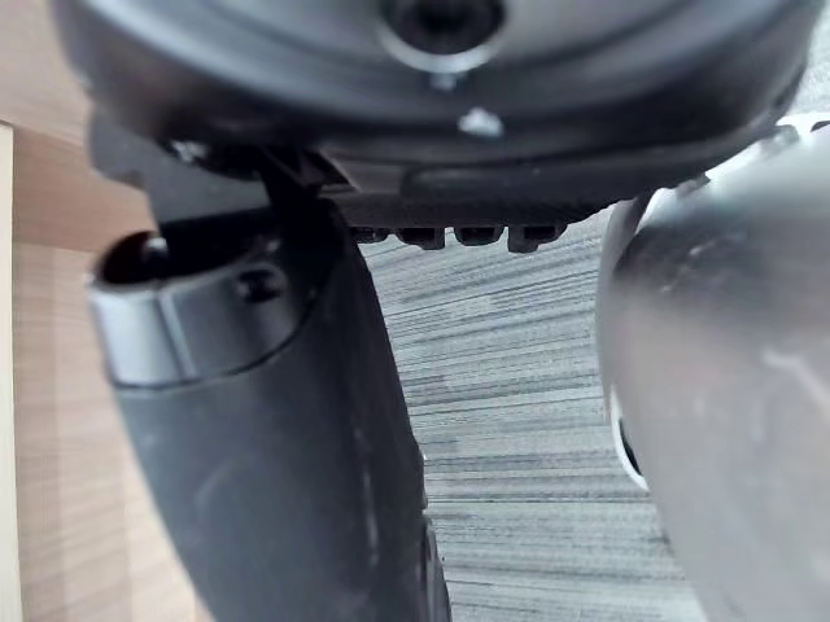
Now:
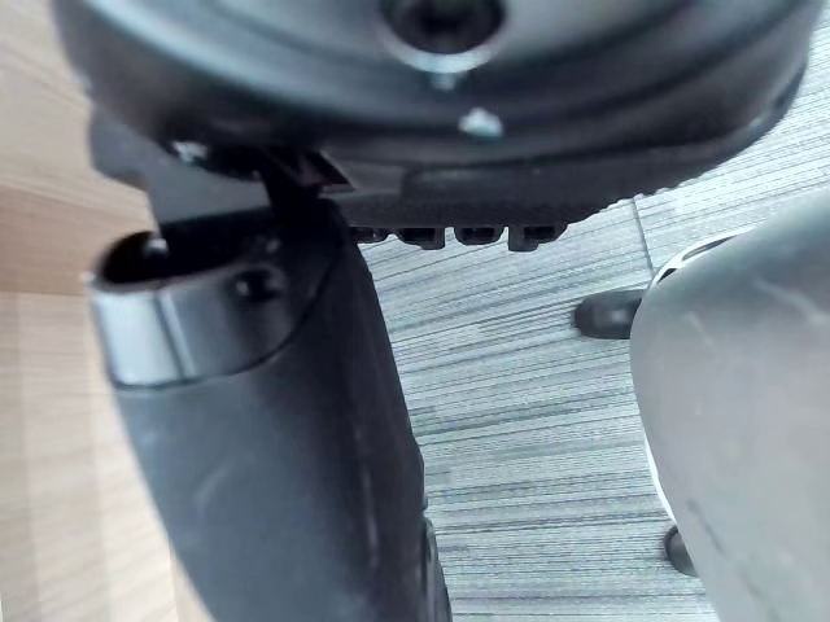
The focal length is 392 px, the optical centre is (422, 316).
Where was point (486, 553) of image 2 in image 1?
[488, 524]
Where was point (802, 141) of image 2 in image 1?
out of view
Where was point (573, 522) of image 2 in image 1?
[578, 498]
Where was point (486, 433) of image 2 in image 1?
[494, 405]
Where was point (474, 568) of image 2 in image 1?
[475, 537]
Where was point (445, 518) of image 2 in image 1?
[449, 487]
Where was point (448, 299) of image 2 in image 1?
[462, 270]
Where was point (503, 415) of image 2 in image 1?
[512, 387]
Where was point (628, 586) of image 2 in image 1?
[630, 565]
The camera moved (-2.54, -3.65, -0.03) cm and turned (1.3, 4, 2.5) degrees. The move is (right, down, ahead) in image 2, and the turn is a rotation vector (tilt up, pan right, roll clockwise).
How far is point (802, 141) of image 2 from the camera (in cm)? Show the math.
Match in image 1: out of view, so can't triangulate
Depth ≈ 47.2 cm
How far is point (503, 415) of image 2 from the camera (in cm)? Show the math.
Match in image 1: (512, 387)
Lens distortion: small
Without the rotation = (512, 387) rotated by (-1.3, -4, -2.5) degrees = (487, 392)
Shift in y = 392 - 415 = -23 px
Pixels from centre = 392 - 316 = 76 px
Depth = (focal length × move down - pixels from centre × move ahead) / shift = (392 × (-3.65) - 76 × (-0.03)) / (-23) = (-1430.8 - (-2.28)) / (-23) = -1428.52 / (-23) = 62.1 cm
